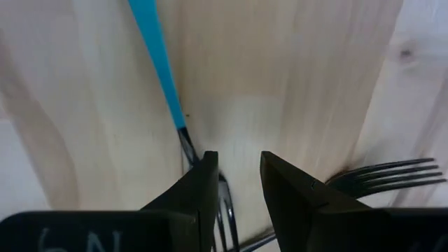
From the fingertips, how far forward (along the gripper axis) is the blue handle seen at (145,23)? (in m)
Approximately 0.006 m.
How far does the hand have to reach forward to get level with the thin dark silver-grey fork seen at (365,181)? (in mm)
Still 14 mm.
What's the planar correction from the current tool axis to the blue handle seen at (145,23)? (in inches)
It's 1.7 in left and 2.4 in up.
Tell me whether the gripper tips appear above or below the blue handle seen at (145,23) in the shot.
The gripper tips appear below the blue handle seen at (145,23) in the shot.
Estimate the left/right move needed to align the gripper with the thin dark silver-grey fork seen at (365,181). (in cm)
7.1 cm right, more or less.
